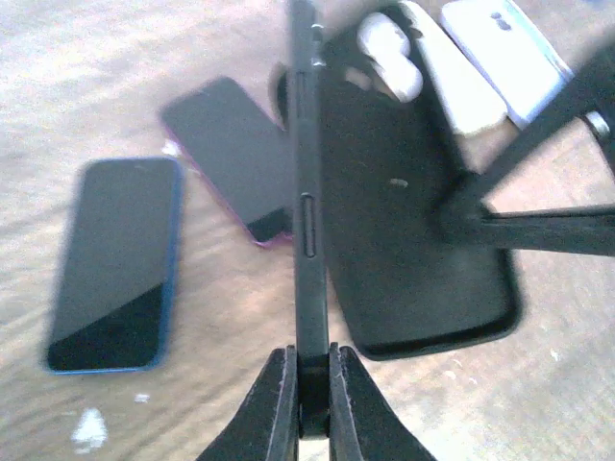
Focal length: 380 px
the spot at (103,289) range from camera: 9.2 inches
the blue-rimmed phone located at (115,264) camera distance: 9.5 inches
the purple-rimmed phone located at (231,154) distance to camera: 11.1 inches
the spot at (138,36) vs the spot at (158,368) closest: The spot at (158,368)
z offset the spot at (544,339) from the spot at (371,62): 3.4 inches
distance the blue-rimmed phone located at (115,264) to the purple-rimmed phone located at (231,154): 4.4 inches
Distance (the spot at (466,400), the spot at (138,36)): 15.6 inches
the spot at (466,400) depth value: 8.9 inches
